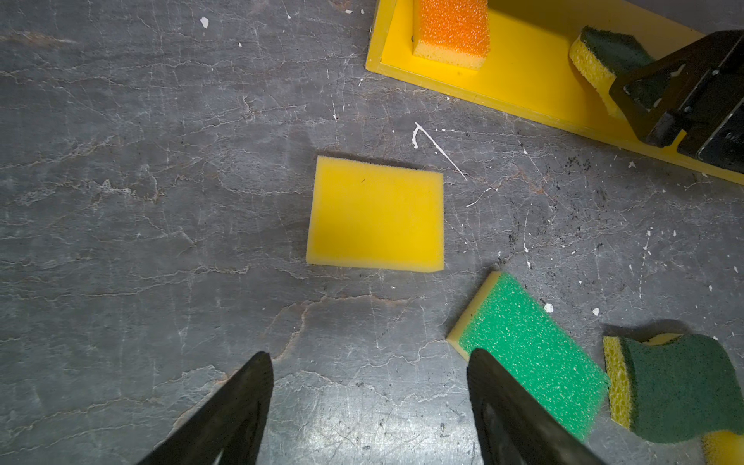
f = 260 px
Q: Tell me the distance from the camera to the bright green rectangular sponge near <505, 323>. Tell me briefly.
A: It's about 19.9 cm away.
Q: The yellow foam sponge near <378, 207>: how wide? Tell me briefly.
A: About 9.7 cm across.
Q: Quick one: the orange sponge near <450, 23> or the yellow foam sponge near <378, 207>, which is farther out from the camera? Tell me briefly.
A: The orange sponge is further.
